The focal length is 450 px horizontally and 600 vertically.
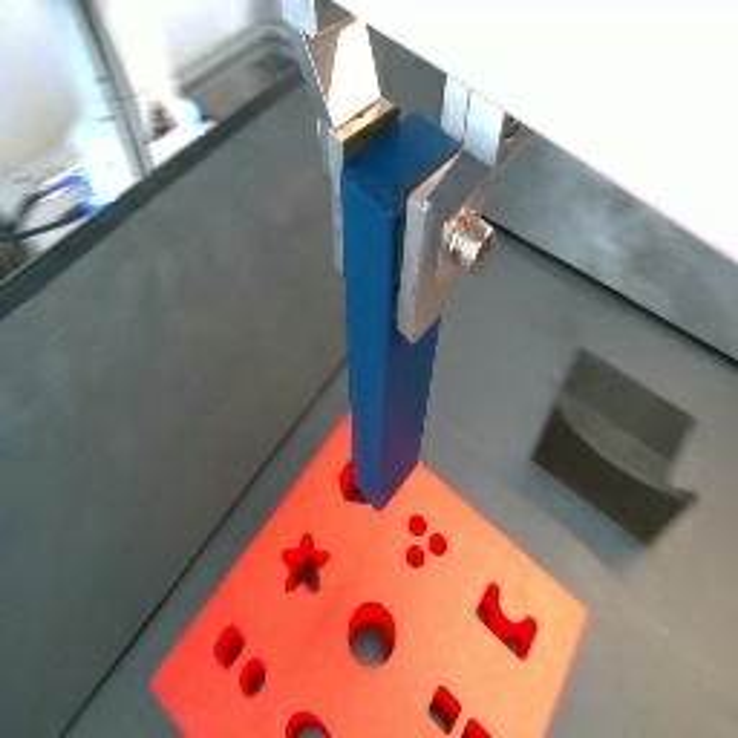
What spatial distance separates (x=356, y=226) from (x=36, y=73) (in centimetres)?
73.9

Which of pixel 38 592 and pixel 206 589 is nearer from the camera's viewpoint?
pixel 38 592

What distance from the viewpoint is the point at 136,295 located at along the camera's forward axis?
38.0 centimetres

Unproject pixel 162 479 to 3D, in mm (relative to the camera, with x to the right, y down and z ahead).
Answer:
(-171, 70, 389)

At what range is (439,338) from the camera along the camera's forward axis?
53.4 cm

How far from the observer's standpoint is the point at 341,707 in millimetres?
310

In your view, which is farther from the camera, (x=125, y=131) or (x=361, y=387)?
(x=125, y=131)

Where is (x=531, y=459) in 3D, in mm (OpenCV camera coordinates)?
(174, 67, 458)

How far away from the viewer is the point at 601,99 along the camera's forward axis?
0.067m

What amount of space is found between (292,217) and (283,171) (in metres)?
0.036

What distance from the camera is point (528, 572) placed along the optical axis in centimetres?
35.3

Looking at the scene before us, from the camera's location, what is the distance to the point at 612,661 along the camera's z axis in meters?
0.370

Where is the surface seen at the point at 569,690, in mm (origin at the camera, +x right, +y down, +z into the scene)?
(168, 192, 359)

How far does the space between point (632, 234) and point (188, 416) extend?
0.531 metres

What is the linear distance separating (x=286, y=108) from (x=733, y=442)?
536 millimetres

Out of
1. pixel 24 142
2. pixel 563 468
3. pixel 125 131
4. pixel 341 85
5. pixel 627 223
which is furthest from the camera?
pixel 24 142

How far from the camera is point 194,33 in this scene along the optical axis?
869 mm

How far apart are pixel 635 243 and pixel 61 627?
0.656 meters

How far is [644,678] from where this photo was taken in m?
0.364

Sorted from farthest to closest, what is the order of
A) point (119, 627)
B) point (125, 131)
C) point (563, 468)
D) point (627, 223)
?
point (627, 223) > point (125, 131) > point (563, 468) > point (119, 627)

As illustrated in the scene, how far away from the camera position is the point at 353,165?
0.127 metres

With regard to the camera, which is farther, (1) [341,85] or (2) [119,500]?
(2) [119,500]

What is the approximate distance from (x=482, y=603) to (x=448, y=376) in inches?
7.74
